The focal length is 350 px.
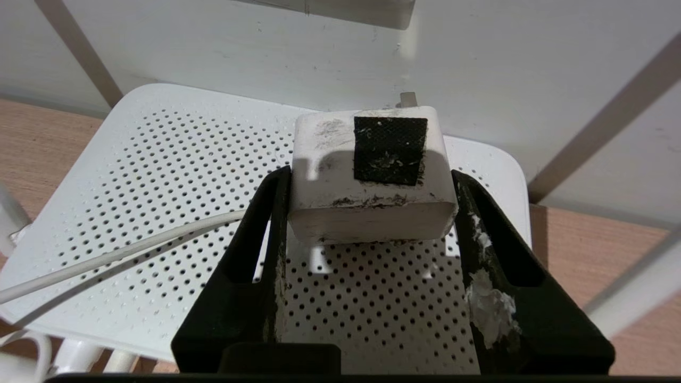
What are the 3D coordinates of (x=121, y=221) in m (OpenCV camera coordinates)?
(-0.092, 0.010, 0.144)

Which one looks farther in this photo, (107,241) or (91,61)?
(91,61)

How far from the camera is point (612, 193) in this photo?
0.19 metres

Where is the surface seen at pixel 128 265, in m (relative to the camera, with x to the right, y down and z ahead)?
(-0.083, 0.027, 0.135)

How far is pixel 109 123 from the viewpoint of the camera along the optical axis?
0.548 ft

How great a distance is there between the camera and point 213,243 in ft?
0.46

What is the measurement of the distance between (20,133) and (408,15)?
0.23 meters

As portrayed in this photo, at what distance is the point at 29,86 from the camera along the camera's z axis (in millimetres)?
202

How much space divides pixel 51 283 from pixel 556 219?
9.95 inches

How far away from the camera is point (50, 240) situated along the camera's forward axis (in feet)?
0.45

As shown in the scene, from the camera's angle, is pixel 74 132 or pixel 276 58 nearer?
pixel 276 58

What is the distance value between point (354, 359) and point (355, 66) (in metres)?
0.12

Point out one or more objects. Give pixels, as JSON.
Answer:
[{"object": "router", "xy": [326, 170]}]

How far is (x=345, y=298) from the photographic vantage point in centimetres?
13.6

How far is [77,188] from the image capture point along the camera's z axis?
149mm

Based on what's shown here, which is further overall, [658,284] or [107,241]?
[107,241]

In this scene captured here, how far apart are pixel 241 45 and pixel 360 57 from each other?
0.06m

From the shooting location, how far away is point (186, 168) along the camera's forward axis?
158 millimetres
